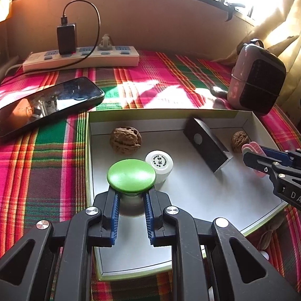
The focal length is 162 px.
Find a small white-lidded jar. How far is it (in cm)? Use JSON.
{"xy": [159, 164], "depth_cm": 14.3}
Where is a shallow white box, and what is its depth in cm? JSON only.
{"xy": [209, 204], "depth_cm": 13.9}
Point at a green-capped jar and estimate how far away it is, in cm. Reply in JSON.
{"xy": [131, 175], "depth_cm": 10.5}
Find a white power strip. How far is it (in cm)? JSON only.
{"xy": [78, 55], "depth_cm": 29.1}
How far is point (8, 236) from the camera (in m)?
0.10
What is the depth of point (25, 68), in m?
0.27
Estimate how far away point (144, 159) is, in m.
0.17
